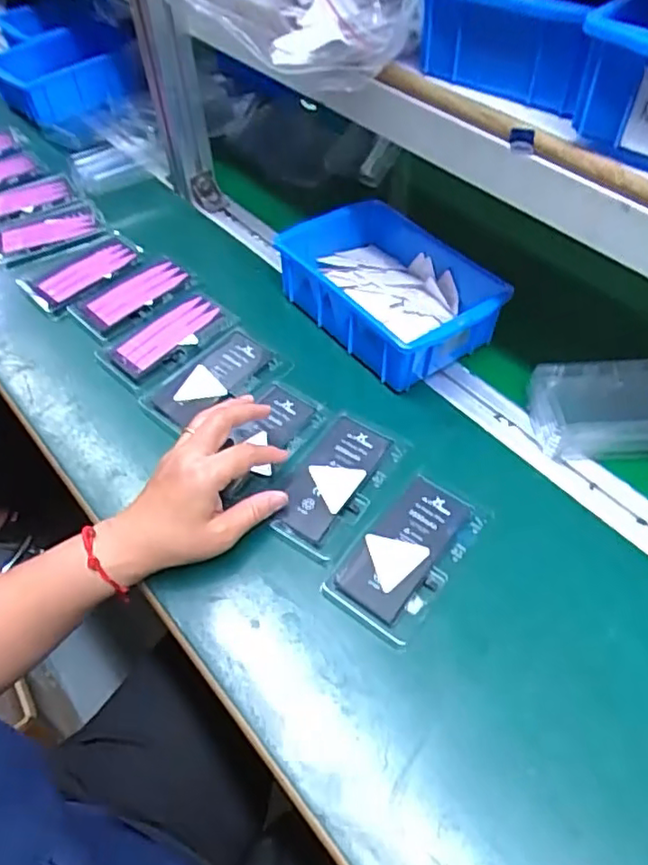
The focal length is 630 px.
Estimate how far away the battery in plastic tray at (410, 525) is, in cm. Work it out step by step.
Endpoints: (448, 491), (362, 623)
Real size ≈ 11.7 cm
Size in pixels = sqrt((448 - 362)^2 + (623 - 491)^2) = 158 px
Distance from the camera = focal length * real size / size in pixels = 630 * 11.7 / 158 = 46.7 cm
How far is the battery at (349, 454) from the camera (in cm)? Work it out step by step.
Endpoints: (374, 426), (296, 545)
Real size ≈ 11.5 cm
Size in pixels = sqrt((374 - 296)^2 + (545 - 426)^2) = 142 px
Distance from the camera = focal length * real size / size in pixels = 630 * 11.5 / 142 = 51.0 cm
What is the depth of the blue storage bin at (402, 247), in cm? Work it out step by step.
Endpoints: (287, 229), (474, 351)
Real size ≈ 21.5 cm
Size in pixels = sqrt((474 - 287)^2 + (351 - 229)^2) = 223 px
Distance from the camera = focal length * real size / size in pixels = 630 * 21.5 / 223 = 60.7 cm
